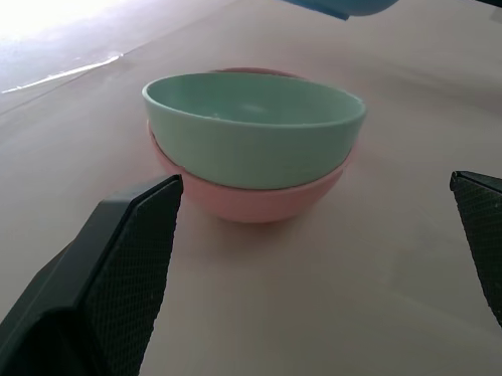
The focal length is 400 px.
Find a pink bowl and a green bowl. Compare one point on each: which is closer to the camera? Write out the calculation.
Pink bowl: pixel (242, 205), depth ≈ 21.0 cm
Green bowl: pixel (242, 130), depth ≈ 18.1 cm
Depths: 18.1 < 21.0
Closer to the camera: green bowl
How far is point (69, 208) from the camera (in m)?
0.237
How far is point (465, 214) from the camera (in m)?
0.095
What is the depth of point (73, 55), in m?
0.381
